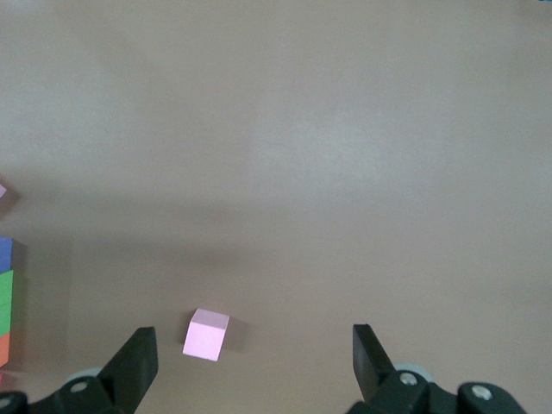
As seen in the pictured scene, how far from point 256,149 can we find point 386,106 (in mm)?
243

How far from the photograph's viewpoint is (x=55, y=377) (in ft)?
2.123

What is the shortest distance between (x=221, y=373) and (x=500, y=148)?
0.671 m

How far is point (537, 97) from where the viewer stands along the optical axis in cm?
58.5

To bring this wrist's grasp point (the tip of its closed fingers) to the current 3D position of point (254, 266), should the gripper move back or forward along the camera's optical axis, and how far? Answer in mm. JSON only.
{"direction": "forward", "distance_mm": 458}

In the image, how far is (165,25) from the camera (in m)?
0.573

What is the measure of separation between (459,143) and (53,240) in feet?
2.512

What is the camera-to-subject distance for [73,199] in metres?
0.607

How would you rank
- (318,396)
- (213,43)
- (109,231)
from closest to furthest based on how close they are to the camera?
(213,43) → (109,231) → (318,396)

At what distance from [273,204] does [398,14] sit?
394 millimetres

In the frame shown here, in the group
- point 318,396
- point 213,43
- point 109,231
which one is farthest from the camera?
point 318,396

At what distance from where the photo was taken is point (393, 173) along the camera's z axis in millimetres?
603

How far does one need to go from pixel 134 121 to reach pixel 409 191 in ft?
1.677

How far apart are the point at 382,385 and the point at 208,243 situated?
534 mm

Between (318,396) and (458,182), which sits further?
(318,396)

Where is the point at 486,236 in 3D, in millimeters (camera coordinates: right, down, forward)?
(386, 53, 615)

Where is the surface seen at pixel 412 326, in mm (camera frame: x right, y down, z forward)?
(258, 226, 636)

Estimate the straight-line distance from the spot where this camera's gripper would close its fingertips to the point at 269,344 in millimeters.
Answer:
518

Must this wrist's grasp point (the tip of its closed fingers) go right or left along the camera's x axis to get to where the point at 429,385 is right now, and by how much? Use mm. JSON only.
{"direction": "right", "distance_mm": 58}

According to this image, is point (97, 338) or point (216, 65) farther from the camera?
point (97, 338)

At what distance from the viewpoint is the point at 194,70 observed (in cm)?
58.2

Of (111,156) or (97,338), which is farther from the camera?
(97,338)

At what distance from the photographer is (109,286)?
62.6 cm

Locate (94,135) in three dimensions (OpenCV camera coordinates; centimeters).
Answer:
(-33.0, -13.0, 59.5)

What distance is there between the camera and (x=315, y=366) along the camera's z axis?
25.43 inches

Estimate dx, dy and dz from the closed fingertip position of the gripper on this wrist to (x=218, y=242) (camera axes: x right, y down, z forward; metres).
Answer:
(-0.099, 0.004, 0.453)

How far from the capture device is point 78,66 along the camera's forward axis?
581mm
